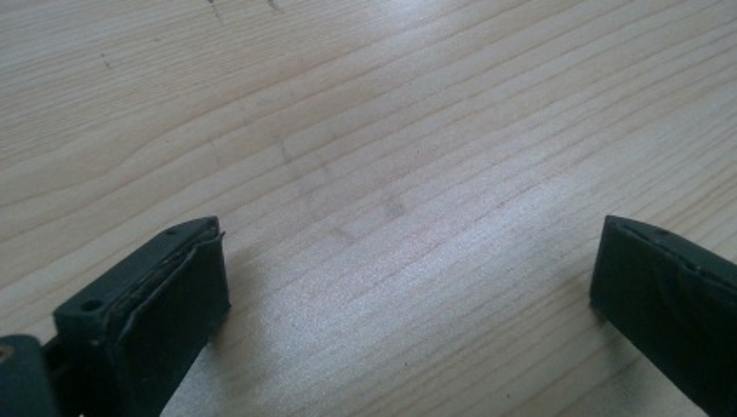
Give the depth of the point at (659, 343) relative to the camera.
Its depth is about 72 millimetres.
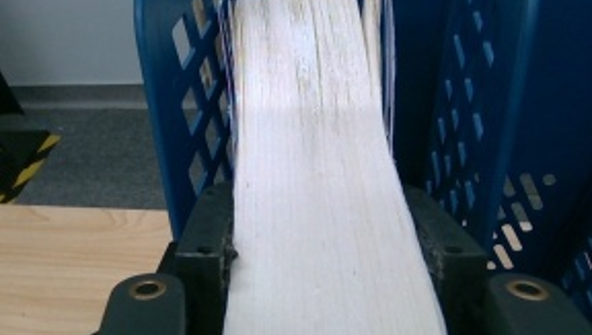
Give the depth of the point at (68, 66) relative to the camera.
Its depth is about 1497 millimetres.
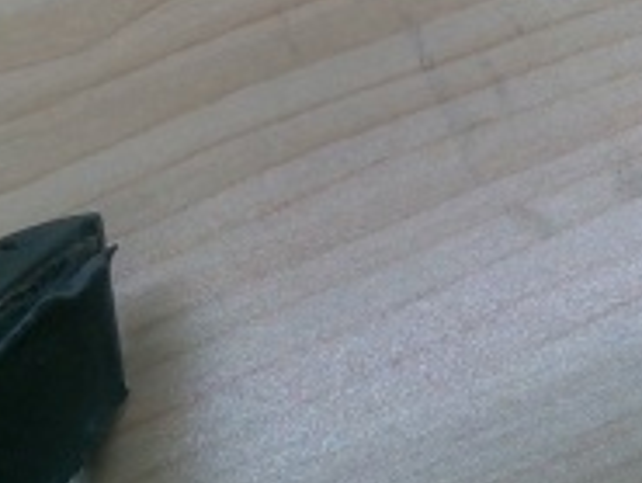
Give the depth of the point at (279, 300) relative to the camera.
Its depth is about 104 millimetres.
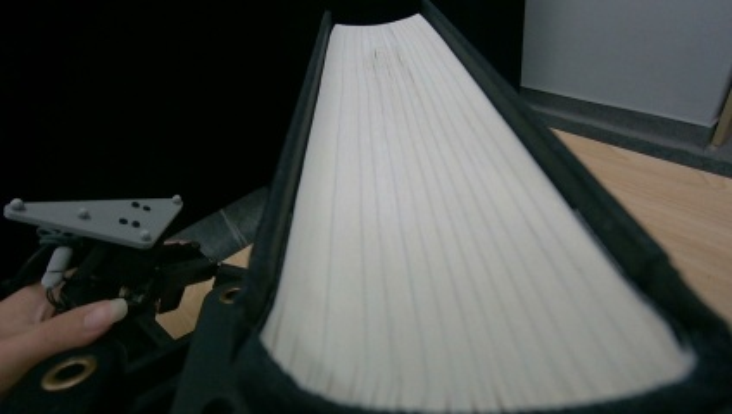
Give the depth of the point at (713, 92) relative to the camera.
Its depth is about 1149 millimetres.
